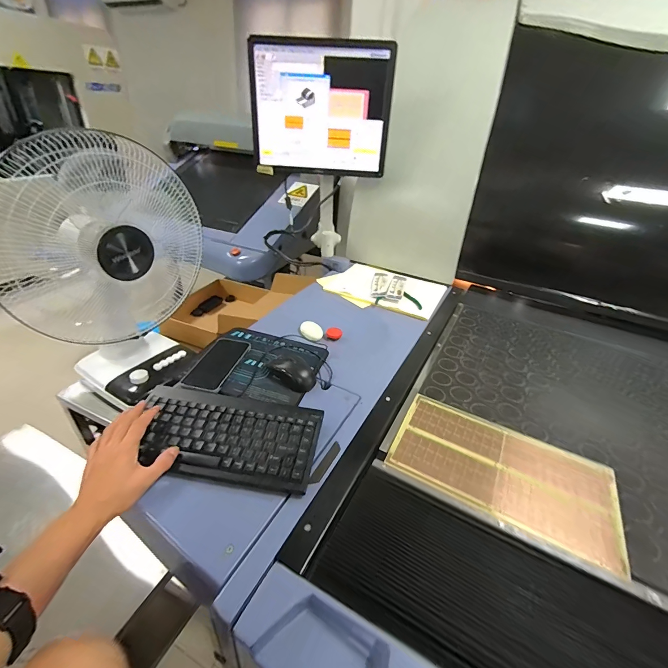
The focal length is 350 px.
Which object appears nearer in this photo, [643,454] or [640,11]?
[643,454]

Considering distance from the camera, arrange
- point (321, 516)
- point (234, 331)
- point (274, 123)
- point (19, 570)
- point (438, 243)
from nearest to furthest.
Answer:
point (19, 570)
point (321, 516)
point (234, 331)
point (274, 123)
point (438, 243)

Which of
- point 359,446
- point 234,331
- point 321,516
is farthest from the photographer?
point 234,331

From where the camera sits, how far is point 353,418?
0.61 metres

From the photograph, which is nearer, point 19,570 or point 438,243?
point 19,570

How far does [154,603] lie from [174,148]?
8.534ft

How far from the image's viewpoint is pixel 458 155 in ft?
3.33

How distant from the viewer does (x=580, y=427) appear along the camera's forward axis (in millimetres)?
636

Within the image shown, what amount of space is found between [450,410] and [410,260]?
664 millimetres

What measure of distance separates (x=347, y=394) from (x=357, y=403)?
0.100ft

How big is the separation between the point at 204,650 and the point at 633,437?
1.26 m

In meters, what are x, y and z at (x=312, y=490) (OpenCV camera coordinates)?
(-0.030, 0.219, 0.490)

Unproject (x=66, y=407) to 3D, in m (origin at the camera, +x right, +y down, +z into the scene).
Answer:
(-0.772, 0.212, 1.010)

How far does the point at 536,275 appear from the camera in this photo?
2.01 metres

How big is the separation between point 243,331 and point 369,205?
2.085 feet

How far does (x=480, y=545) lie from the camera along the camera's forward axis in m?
0.45

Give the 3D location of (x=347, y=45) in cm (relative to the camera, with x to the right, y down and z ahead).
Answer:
(3.3, -72.7, 88.0)

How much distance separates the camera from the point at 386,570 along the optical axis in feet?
1.48

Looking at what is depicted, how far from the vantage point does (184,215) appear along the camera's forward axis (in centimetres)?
96.5

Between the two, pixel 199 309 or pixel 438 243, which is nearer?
pixel 438 243

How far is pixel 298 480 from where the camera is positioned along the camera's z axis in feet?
1.58

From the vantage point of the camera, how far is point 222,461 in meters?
0.50

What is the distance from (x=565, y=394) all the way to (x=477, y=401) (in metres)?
0.20
